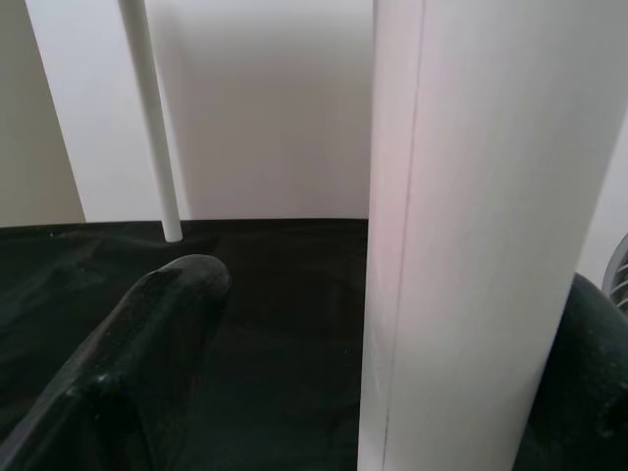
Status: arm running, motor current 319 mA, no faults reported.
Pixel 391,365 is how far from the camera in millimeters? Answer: 71 mm.
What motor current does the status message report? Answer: The motor current is 319 mA.
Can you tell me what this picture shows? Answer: A wide white upright post stands close to the camera in front of a dark surface, with white panels and a thin white rod behind it and dark gripper fingers at the lower edges.
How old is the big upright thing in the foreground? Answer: The photo can't tell me its age.
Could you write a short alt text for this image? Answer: Close-up of a white post between dark gripper fingers, with a black surface and white panels behind.
